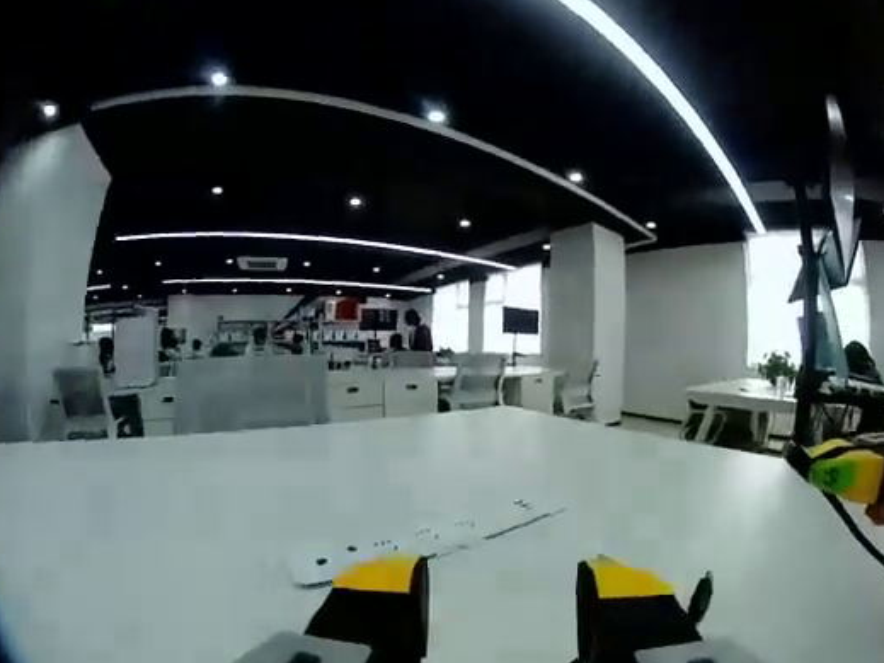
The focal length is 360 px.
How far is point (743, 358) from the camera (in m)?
3.994
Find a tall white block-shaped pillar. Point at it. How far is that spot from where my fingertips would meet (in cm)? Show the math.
Where the fingertips would meet: pixel (488, 524), depth ≈ 12.4 cm
Tall white block-shaped pillar: pixel (588, 283), depth ≈ 415.2 cm
Forward = object depth - fingertip depth = 415.2 - 12.4 = 402.8 cm
Right of the fingertips ≈ 112.8 cm
Down from the fingertips ≈ -129.2 cm
Total distance = sqrt(forward^2 + right^2 + down^2) = sqrt(402.8^2 + 112.8^2 + (-129.2)^2) = 437.8 cm
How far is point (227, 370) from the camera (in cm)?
73.0
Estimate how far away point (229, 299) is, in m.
4.974
